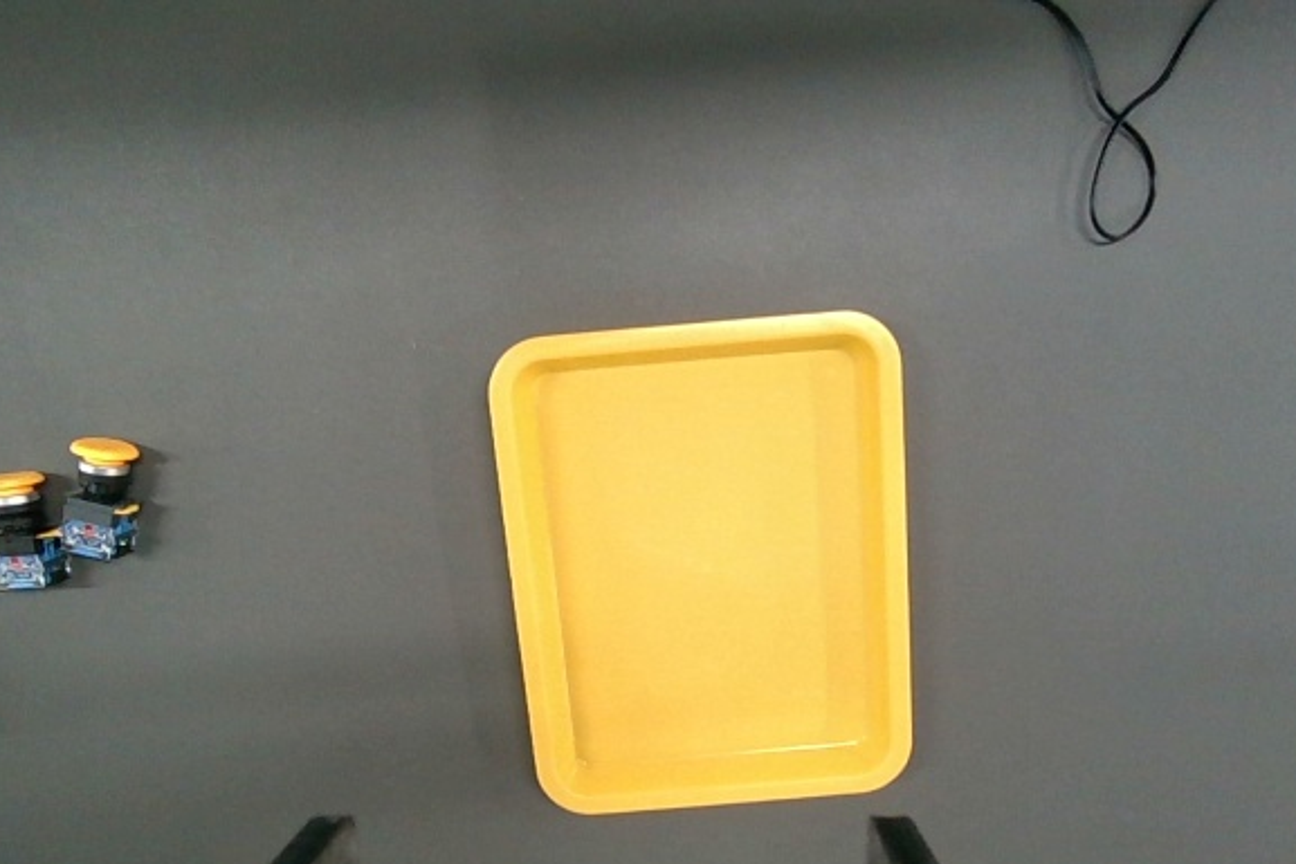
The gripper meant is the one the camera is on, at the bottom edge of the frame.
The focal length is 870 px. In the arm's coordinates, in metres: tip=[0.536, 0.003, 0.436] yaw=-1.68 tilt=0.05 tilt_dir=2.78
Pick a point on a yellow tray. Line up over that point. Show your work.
Yellow tray: at (704, 476)
Spot straight below the gripper: (639, 520)
Gap right in the picture ≈ 0.045 m
Gap up in the picture ≈ 0.030 m
Picture right, in the arm's axes = (cos(yaw), sin(yaw)) = (cos(-1.68), sin(-1.68)) = (-0.109, -0.994)
Picture up, in the arm's axes = (-sin(yaw), cos(yaw)) = (0.994, -0.109)
Move = gap right * picture right + gap up * picture up = 0.045 * (-0.109, -0.994) + 0.030 * (0.994, -0.109) = (0.025, -0.048) m
Target = tip + move = (0.536, 0.003) + (0.025, -0.048) = (0.561, -0.045) m
Distance to move = sqrt(0.025^2 + (-0.048)^2) = 0.054 m
Lined up before the move (within 0.02 m)? 0.054 >= 0.02, so no
